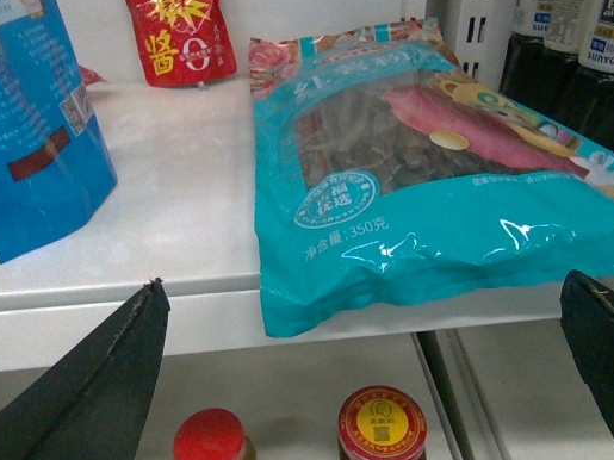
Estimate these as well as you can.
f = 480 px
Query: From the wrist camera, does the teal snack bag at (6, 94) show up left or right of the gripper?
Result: Left
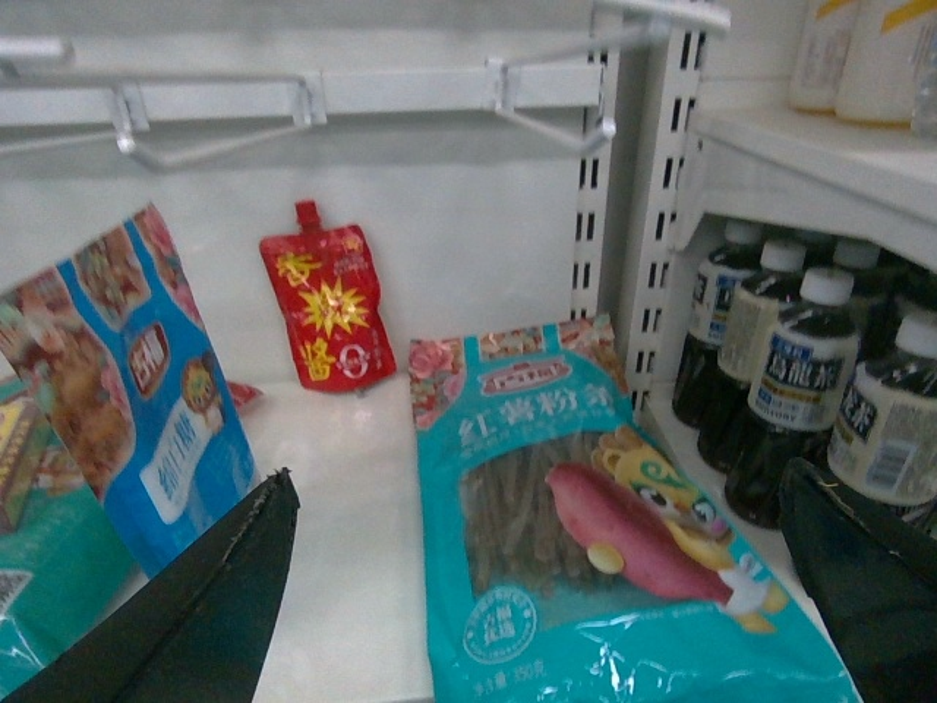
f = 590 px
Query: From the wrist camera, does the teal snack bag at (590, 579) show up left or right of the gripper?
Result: Right
